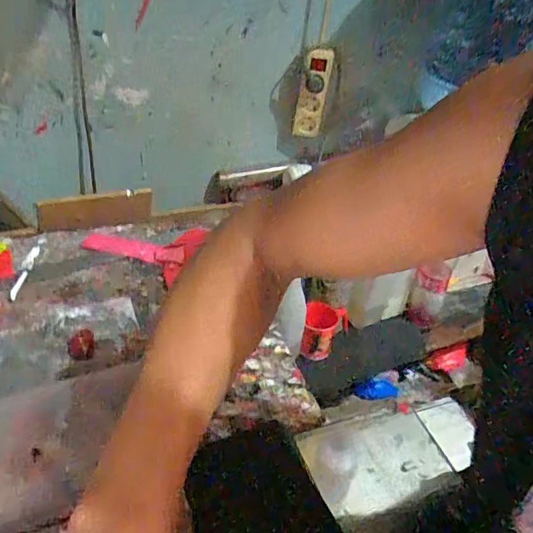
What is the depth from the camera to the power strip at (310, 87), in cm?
96.8
